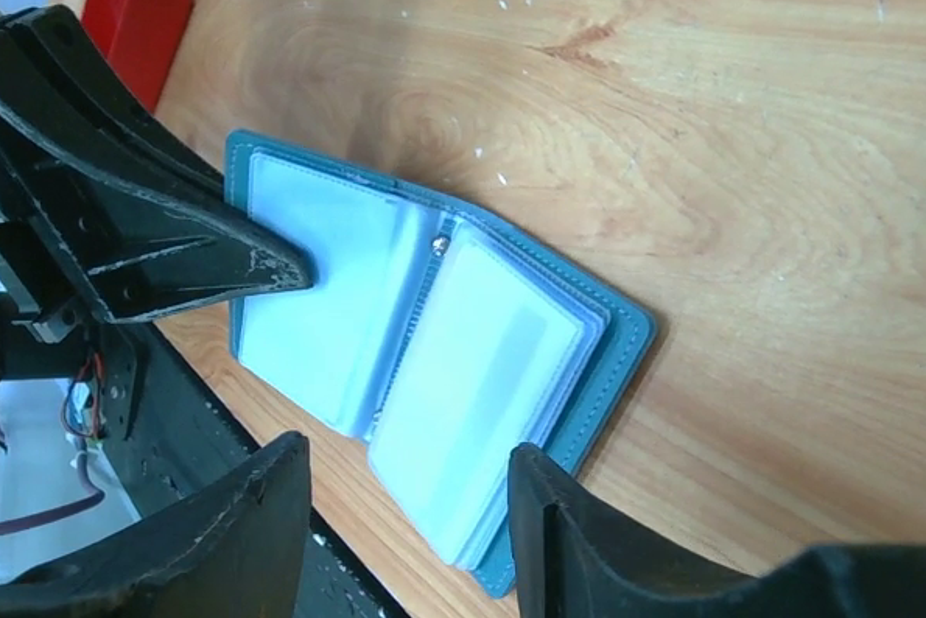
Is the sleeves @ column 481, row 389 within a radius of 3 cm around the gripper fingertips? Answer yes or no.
no

